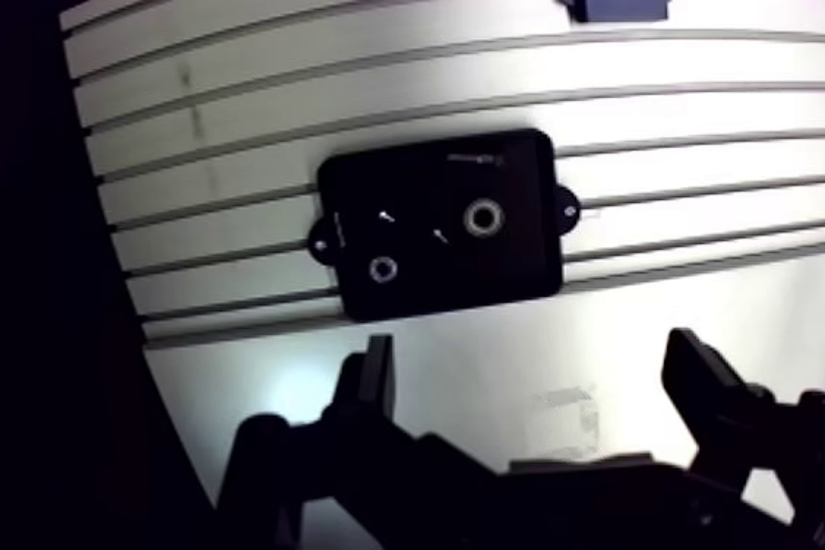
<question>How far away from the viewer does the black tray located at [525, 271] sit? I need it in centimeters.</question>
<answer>50.0</answer>
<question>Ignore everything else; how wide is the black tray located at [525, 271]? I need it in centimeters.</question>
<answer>15.3</answer>
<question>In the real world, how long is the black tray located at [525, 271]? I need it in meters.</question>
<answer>0.243</answer>
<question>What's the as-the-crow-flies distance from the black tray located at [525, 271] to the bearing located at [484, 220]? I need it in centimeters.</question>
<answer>6.1</answer>
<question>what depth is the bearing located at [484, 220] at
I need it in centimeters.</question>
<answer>48.3</answer>
